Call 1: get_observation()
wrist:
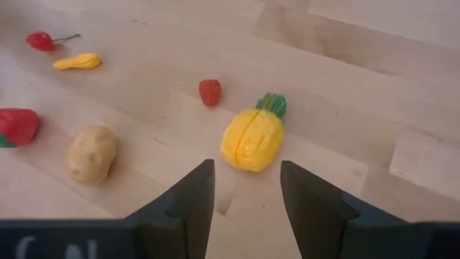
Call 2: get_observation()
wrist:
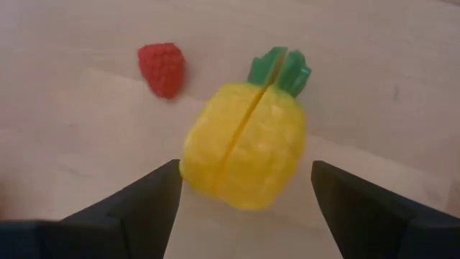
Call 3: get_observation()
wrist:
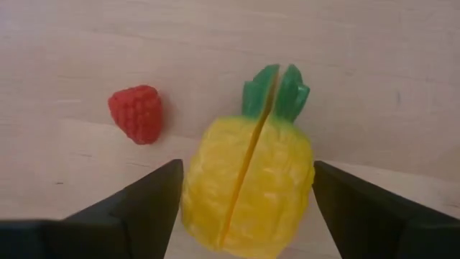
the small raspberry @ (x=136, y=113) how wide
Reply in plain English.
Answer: The small raspberry @ (x=136, y=113) is roughly 0.9 inches across.
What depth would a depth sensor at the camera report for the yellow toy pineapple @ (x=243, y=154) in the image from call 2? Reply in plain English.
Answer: From the lens, the yellow toy pineapple @ (x=243, y=154) in the image from call 2 is about 3.4 inches away.
